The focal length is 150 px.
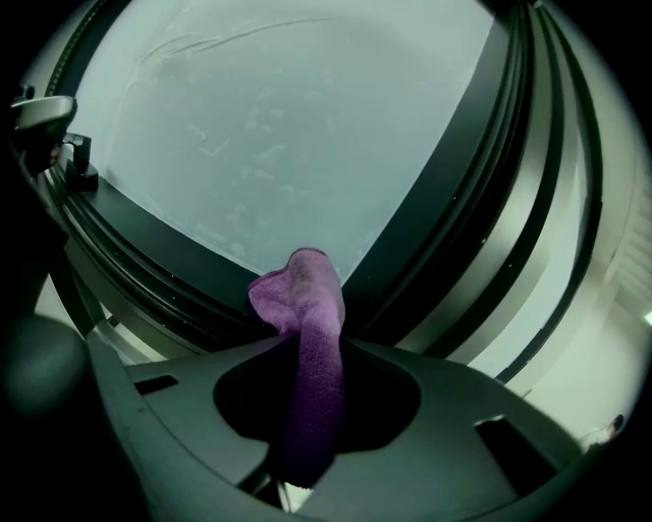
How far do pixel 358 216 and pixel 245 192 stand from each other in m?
0.100

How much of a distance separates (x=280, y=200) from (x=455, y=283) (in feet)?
0.461

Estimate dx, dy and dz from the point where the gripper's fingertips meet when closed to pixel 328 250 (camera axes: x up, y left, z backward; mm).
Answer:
(61, -9, -33)

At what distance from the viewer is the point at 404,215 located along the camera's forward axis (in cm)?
11.7

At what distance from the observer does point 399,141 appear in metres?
0.108

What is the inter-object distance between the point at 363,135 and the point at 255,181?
0.322 ft

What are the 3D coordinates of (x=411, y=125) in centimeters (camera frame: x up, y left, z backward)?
(12.1, -7.6, -10.3)

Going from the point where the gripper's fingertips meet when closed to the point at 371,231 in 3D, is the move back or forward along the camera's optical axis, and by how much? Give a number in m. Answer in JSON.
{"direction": "forward", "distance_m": 0.028}

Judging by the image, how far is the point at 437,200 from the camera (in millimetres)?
104

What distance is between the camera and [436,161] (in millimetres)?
106

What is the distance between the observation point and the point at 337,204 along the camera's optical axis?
0.125 metres

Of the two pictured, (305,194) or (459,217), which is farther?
(305,194)

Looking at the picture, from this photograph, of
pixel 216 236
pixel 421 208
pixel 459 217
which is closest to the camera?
pixel 459 217

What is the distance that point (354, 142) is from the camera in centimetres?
10.8

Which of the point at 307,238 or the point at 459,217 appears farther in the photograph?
the point at 307,238

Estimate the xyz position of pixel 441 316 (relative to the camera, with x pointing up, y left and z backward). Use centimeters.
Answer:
(-3.8, -7.6, -8.4)

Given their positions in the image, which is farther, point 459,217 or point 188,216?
point 188,216

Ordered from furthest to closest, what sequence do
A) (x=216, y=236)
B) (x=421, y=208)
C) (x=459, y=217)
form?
(x=216, y=236), (x=421, y=208), (x=459, y=217)

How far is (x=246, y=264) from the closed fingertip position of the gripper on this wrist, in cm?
9.4

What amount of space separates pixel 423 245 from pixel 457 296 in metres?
0.041

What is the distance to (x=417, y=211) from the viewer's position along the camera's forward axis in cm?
11.1

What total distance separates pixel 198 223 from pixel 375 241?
0.568 ft

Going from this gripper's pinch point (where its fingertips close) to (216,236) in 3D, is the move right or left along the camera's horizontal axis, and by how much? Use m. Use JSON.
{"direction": "left", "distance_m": 0.099}

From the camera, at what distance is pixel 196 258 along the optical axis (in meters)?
0.133

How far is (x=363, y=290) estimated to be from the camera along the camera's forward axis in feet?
0.403

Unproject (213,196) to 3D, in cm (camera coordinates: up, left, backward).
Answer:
(5.7, 10.2, -11.5)

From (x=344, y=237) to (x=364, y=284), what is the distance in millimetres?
45
